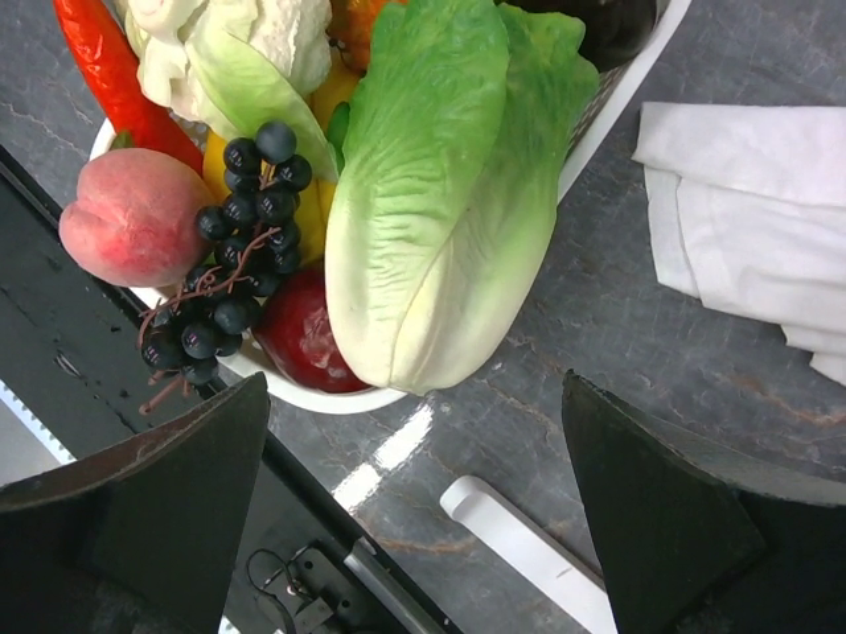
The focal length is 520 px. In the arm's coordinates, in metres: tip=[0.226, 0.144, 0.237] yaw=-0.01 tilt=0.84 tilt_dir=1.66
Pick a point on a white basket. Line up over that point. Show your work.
White basket: at (617, 86)
Going straight down, the gripper lands at: (431, 366)
Error right in the image ≈ 0.091 m
Error up in the image ≈ 0.138 m
Image right, in the arm's axes = (cos(yaw), sin(yaw)) = (cos(-0.01), sin(-0.01)) = (1.000, -0.010)
Image up, in the arm's axes = (-sin(yaw), cos(yaw)) = (0.010, 1.000)
Move = error right × image right + error up × image up = 0.091 × (1.000, -0.010) + 0.138 × (0.010, 1.000) = (0.092, 0.137) m
Target = tip + move = (0.226, 0.144) + (0.092, 0.137) = (0.318, 0.281) m
Distance to move = √(0.092² + 0.137²) = 0.165 m
Lined up already (within 0.02 m)? 0.165 ≥ 0.02, so no
